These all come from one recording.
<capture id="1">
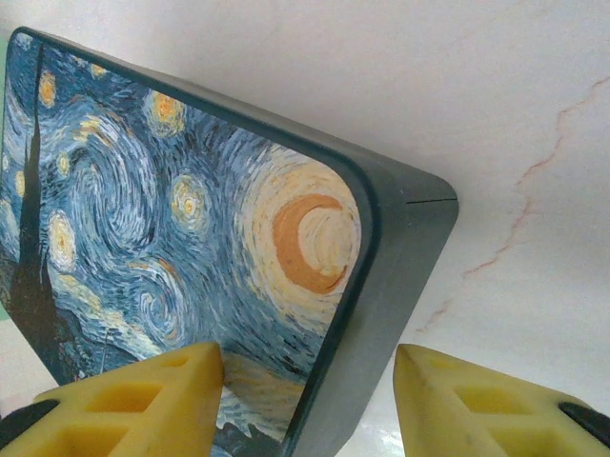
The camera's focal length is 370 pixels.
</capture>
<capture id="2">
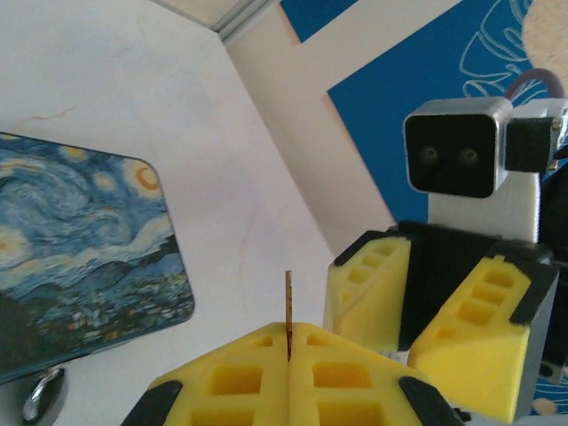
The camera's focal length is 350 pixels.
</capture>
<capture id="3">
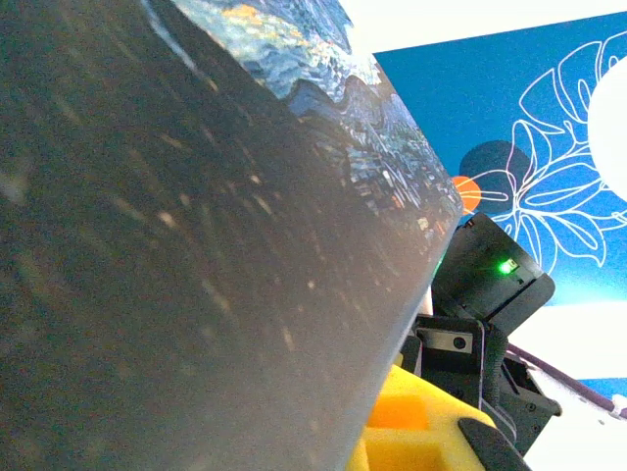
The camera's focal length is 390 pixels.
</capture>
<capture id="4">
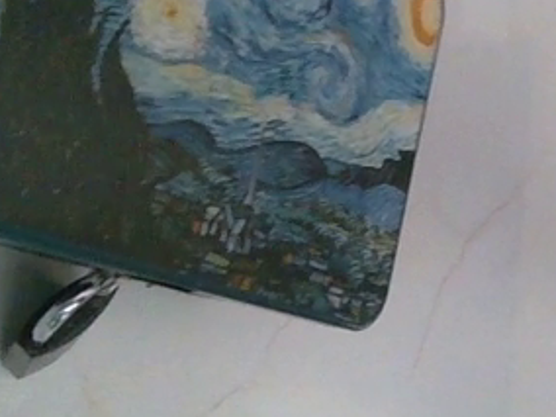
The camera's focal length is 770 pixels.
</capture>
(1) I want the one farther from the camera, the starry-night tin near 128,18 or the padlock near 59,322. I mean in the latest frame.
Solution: The padlock
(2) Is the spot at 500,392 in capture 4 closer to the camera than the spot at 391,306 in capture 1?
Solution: No
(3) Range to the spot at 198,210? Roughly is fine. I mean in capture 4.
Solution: 0.20 metres
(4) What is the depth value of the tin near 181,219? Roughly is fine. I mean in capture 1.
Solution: 0.10 metres
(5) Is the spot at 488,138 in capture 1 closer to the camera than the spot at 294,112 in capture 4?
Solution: Yes
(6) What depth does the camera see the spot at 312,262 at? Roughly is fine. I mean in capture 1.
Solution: 0.08 metres
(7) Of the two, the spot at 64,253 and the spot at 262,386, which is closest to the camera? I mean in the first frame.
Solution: The spot at 262,386
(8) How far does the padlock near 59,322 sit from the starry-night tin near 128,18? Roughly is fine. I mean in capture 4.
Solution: 0.08 metres
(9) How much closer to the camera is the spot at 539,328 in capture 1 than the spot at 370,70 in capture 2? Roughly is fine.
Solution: 0.55 metres
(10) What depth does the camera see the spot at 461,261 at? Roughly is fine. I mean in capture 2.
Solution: 0.17 metres
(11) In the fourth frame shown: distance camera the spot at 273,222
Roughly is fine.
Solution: 0.21 metres
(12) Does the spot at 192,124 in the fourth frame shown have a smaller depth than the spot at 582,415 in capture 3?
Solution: Yes
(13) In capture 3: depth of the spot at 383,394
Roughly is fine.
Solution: 0.07 metres
